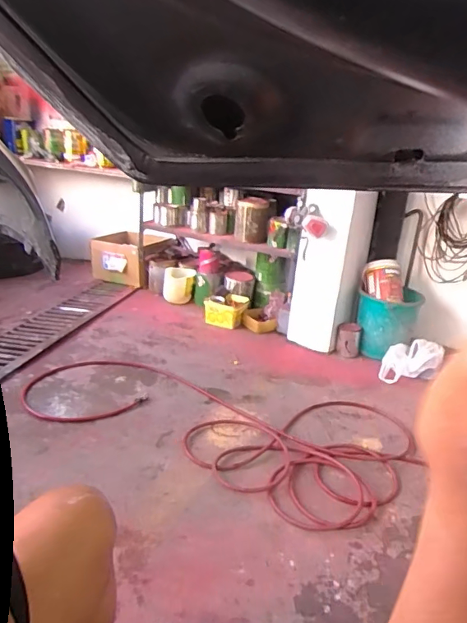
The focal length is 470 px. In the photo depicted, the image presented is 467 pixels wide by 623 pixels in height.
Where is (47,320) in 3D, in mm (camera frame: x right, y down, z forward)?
(-987, 50, 2485)

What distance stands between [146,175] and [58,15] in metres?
0.059

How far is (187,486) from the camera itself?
4.431 feet

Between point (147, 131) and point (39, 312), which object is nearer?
point (147, 131)

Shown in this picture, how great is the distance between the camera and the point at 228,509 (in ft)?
4.166

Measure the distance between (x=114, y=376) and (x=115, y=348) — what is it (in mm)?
254

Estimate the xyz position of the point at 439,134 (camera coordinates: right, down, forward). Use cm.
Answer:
(6.3, -5.4, 14.3)

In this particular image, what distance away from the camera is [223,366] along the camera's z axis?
2.114m

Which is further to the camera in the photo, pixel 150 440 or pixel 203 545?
pixel 150 440

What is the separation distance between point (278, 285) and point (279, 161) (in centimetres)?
251.1

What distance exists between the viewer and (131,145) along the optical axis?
0.175 meters

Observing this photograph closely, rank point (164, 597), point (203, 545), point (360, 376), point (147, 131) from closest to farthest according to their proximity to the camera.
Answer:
point (147, 131)
point (164, 597)
point (203, 545)
point (360, 376)

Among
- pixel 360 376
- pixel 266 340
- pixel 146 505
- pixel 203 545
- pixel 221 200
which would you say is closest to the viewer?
pixel 203 545

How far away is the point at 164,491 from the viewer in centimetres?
133.2

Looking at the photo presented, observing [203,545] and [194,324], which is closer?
[203,545]

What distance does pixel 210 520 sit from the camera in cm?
123.6

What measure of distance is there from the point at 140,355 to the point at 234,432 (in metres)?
0.723

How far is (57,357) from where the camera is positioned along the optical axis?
6.834 ft

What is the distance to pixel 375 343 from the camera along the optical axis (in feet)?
7.069

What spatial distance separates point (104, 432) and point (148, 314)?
3.719 feet

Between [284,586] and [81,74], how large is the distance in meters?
1.161

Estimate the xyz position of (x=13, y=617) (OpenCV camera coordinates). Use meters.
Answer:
(-0.227, 0.316, 0.484)

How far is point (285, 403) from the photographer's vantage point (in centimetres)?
182.4
